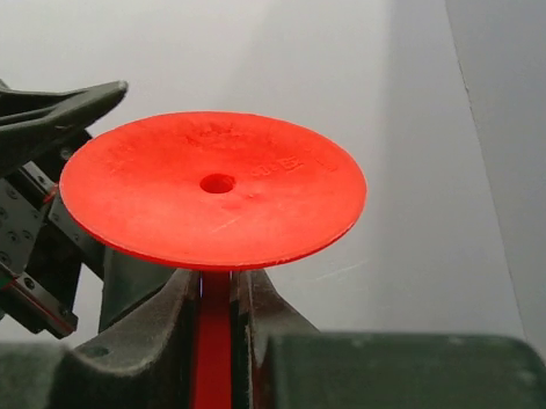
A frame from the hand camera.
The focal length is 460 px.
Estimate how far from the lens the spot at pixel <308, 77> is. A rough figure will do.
Roughly 651 millimetres.
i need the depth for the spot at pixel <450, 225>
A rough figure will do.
Roughly 763 millimetres.
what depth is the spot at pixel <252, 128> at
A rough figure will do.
Roughly 132 millimetres.
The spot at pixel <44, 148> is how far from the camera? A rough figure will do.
Roughly 151 millimetres.
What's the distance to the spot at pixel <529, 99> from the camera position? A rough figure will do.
Roughly 679 millimetres.
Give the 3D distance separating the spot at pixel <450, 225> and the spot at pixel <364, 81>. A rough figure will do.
Roughly 277 millimetres.
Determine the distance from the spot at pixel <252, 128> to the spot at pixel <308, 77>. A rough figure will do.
Roughly 545 millimetres.
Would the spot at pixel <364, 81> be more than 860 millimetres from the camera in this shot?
No.
